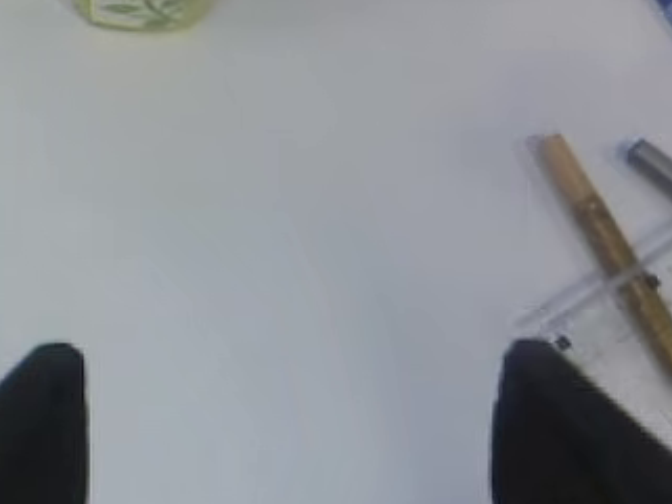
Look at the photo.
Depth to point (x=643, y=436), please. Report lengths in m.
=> about 0.101 m
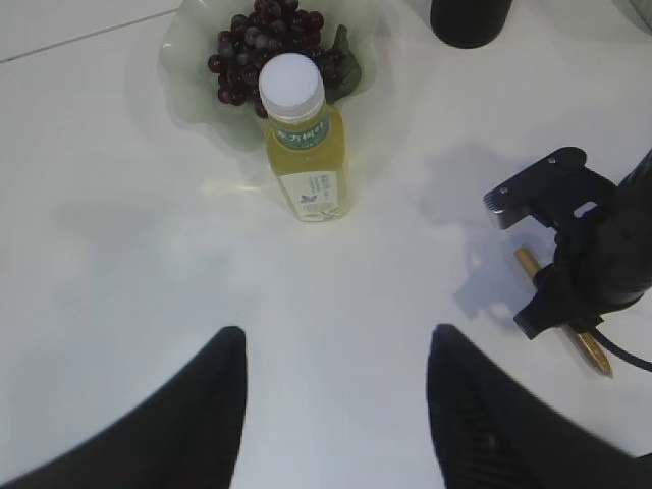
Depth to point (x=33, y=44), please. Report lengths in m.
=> about 0.592 m
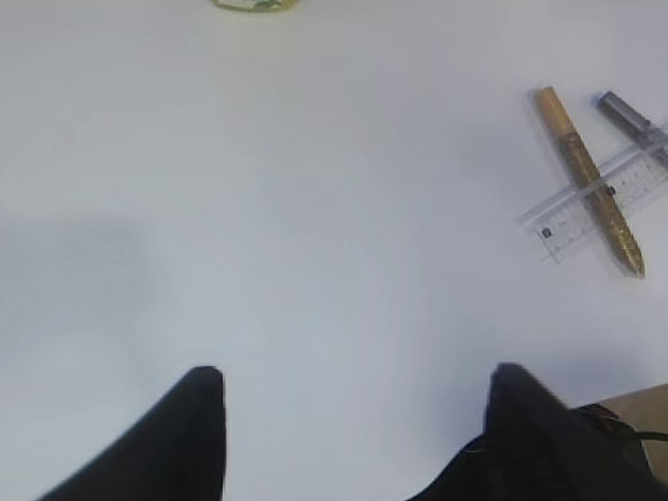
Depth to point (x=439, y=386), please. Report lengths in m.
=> about 0.395 m
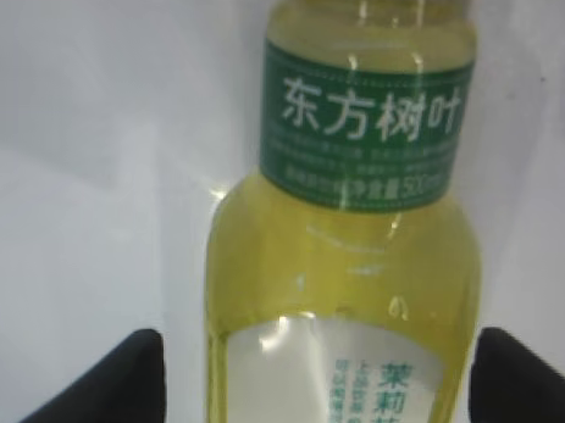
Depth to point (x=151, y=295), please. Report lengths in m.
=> about 0.188 m
